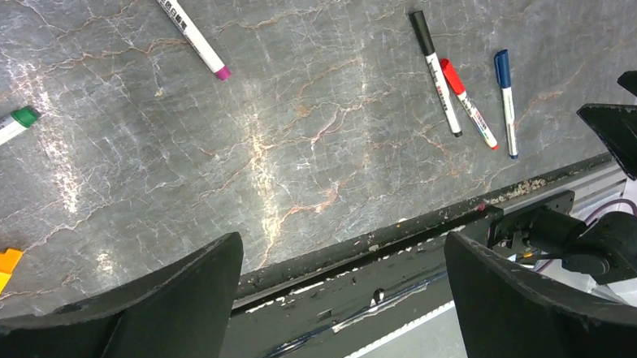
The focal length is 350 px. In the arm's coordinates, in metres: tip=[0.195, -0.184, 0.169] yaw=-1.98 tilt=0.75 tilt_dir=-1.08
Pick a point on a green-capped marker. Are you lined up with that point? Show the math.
Green-capped marker: pixel (14, 123)
Spot straight below the gripper: (241, 165)
Error right in the picture ≈ -0.127 m
Error up in the picture ≈ 0.041 m
Picture right, in the arm's axes = (cos(yaw), sin(yaw)) = (cos(-1.98), sin(-1.98)) = (-0.398, -0.917)
Picture up, in the arm's axes = (-sin(yaw), cos(yaw)) = (0.917, -0.398)
Move = error right × picture right + error up × picture up = -0.127 × (-0.398, -0.917) + 0.041 × (0.917, -0.398) = (0.088, 0.100) m
New position = tip + move = (0.195, -0.184) + (0.088, 0.100) = (0.283, -0.084) m
Length of the move = √(0.088² + 0.100²) = 0.133 m
Lined up (within 0.02 m)? 0.133 ≥ 0.02, so no
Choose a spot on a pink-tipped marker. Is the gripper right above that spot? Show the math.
Pink-tipped marker: pixel (192, 36)
Spot straight below the gripper: (241, 165)
Error right in the picture ≈ -0.027 m
Error up in the picture ≈ 0.092 m
Picture right, in the arm's axes = (cos(yaw), sin(yaw)) = (cos(-1.98), sin(-1.98)) = (-0.398, -0.917)
Picture up, in the arm's axes = (-sin(yaw), cos(yaw)) = (0.917, -0.398)
Move = error right × picture right + error up × picture up = -0.027 × (-0.398, -0.917) + 0.092 × (0.917, -0.398) = (0.095, -0.012) m
New position = tip + move = (0.195, -0.184) + (0.095, -0.012) = (0.290, -0.196) m
Length of the move = √(0.095² + (-0.012)²) = 0.096 m
Lined up (within 0.02 m)? 0.096 ≥ 0.02, so no
